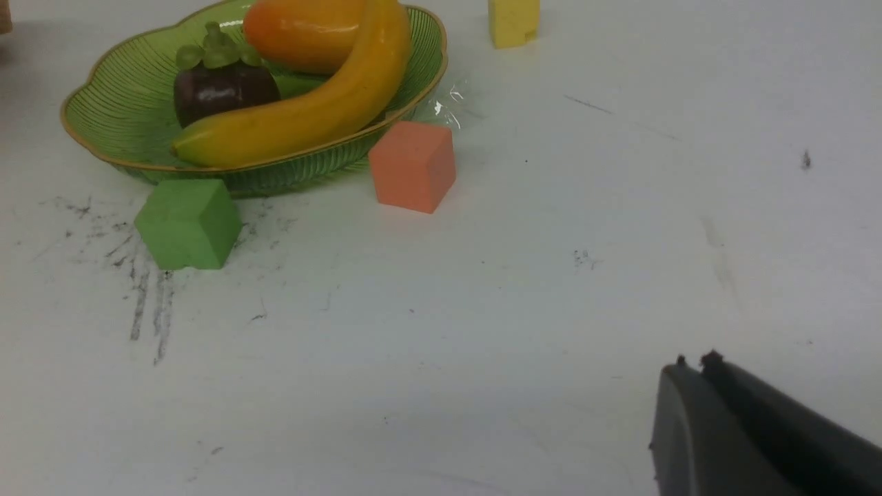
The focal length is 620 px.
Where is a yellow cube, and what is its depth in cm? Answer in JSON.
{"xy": [504, 32], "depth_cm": 48.2}
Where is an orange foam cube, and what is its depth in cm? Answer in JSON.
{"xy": [411, 159], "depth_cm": 33.1}
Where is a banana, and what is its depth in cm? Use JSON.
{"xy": [246, 136], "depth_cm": 34.7}
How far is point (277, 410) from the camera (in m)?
0.264
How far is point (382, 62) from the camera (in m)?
0.390
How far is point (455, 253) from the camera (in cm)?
32.6
